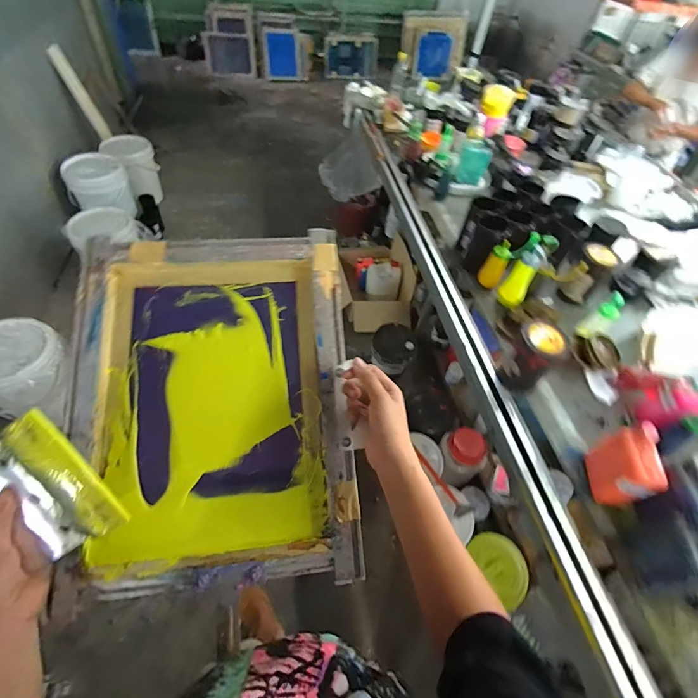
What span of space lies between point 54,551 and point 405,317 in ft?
5.914

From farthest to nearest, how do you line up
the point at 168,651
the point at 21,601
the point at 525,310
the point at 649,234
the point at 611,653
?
the point at 649,234 → the point at 168,651 → the point at 525,310 → the point at 611,653 → the point at 21,601

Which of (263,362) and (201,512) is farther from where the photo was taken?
(263,362)

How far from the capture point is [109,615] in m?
1.232

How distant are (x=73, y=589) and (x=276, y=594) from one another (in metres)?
1.066

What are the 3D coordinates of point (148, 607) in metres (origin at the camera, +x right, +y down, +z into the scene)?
(-0.691, 0.892, 1.268)

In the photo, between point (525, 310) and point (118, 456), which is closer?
point (118, 456)

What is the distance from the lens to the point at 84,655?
1.184 metres

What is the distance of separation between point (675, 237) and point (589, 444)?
50.22 inches

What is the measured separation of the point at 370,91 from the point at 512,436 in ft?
6.674

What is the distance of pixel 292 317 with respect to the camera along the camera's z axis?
1.911 feet

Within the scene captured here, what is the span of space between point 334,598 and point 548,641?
669 millimetres

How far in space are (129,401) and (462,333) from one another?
32.84 inches

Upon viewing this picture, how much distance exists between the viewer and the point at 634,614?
0.673 meters

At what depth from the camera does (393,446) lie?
420mm

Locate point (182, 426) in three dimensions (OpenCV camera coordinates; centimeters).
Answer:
(-23.6, 11.0, 52.1)

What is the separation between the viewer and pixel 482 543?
50.97 inches

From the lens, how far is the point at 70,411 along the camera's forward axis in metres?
0.491

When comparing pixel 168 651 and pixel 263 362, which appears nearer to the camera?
pixel 263 362

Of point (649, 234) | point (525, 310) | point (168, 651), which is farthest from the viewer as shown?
point (649, 234)

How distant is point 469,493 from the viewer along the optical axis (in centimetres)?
154.0

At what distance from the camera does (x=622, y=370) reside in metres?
1.007

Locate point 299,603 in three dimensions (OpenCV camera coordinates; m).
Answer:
(-0.174, 0.891, 1.286)
